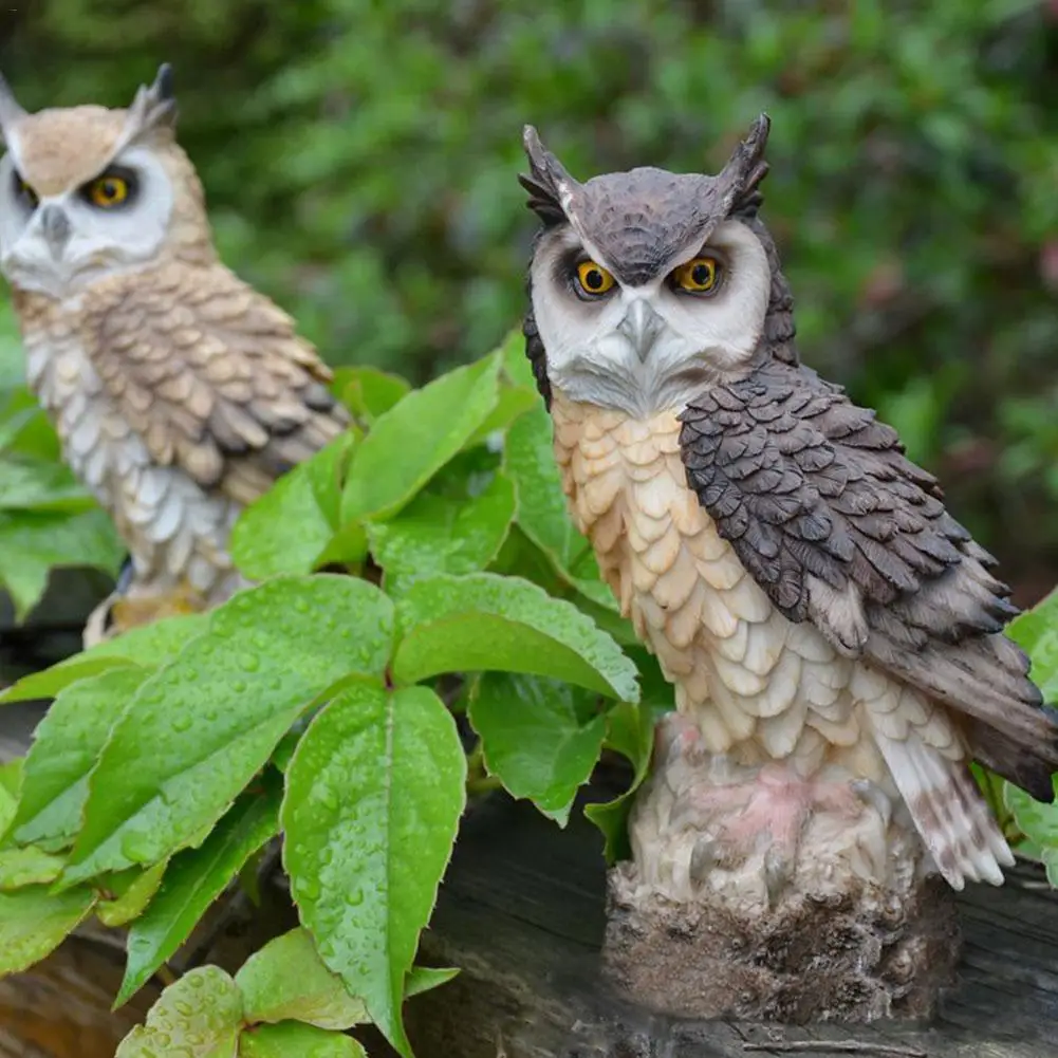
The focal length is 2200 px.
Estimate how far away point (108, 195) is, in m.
0.644
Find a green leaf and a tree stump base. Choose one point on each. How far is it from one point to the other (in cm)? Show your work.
Green leaf: pixel (225, 715), depth ≈ 52.1 cm
Tree stump base: pixel (784, 954), depth ≈ 48.9 cm
Offset in the image plane ≈ 13.8 cm
Depth offset = 52.1 − 48.9 = 3.2 cm
Distance = √(offset in the image plane² + depth offset²) = √(13.8² + 3.2²) = 14.2 cm
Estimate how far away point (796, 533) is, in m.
0.469
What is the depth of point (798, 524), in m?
0.469
